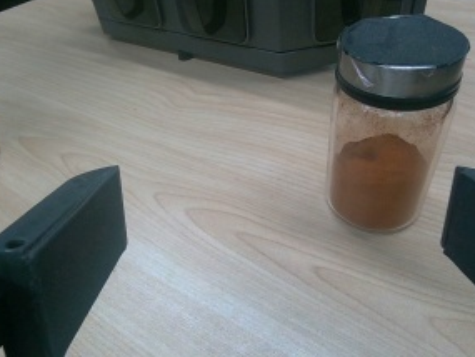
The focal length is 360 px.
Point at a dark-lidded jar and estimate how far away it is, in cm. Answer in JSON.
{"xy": [402, 52], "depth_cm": 16.6}
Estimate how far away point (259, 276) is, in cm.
21.0
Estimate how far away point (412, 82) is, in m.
0.160
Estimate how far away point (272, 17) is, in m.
0.338
